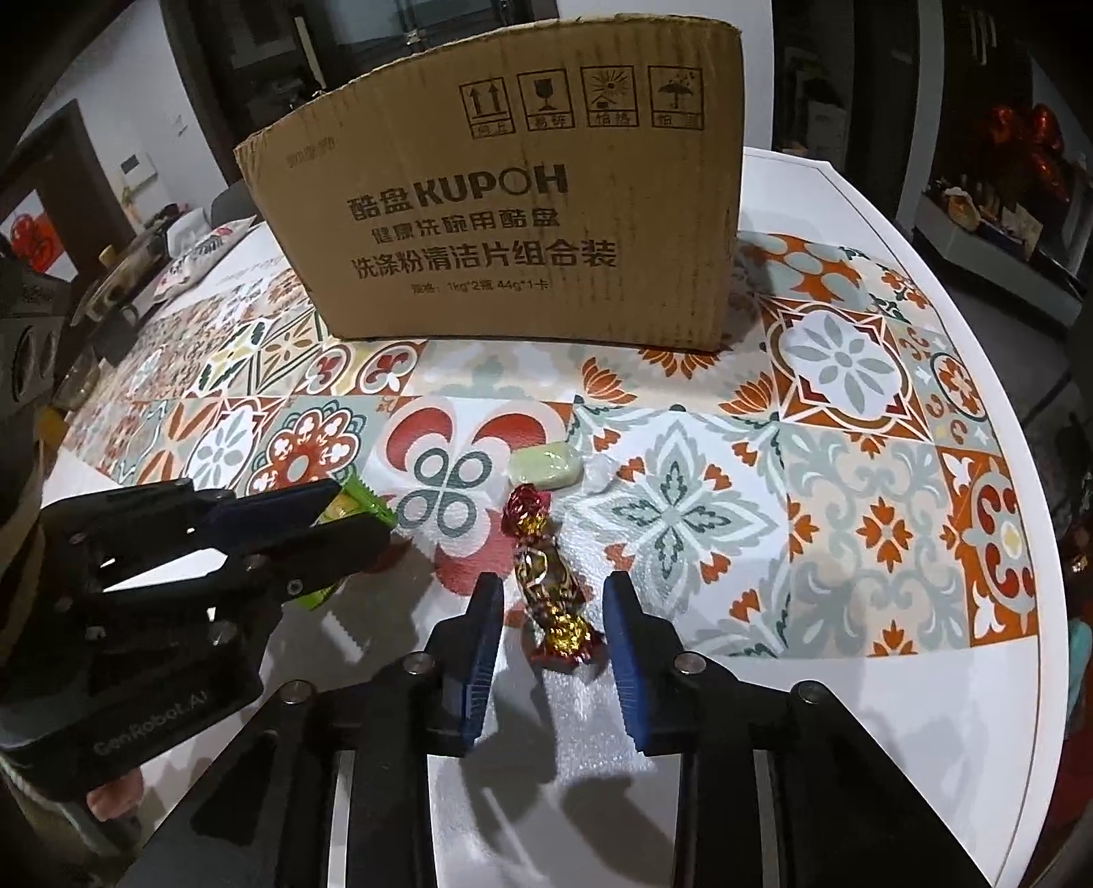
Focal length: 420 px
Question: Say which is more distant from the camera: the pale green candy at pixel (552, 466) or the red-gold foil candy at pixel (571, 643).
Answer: the pale green candy

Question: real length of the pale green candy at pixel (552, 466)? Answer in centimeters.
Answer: 2.8cm

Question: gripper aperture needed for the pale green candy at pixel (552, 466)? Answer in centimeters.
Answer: 1.8cm

